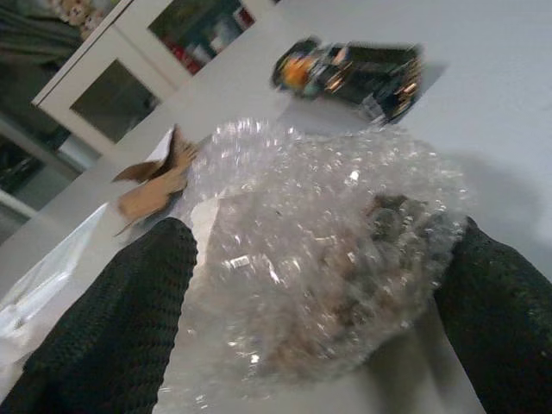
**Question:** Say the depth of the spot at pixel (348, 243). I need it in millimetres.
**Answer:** approx. 82 millimetres

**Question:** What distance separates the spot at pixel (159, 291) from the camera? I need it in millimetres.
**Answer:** approx. 77 millimetres

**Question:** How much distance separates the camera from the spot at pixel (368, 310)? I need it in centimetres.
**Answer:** approx. 7.9 centimetres

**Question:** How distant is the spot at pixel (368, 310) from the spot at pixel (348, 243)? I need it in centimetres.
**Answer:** approx. 1.5 centimetres

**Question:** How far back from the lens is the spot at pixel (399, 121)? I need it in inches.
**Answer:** approx. 6.8 inches

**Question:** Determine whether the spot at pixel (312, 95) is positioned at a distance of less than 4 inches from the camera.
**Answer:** no

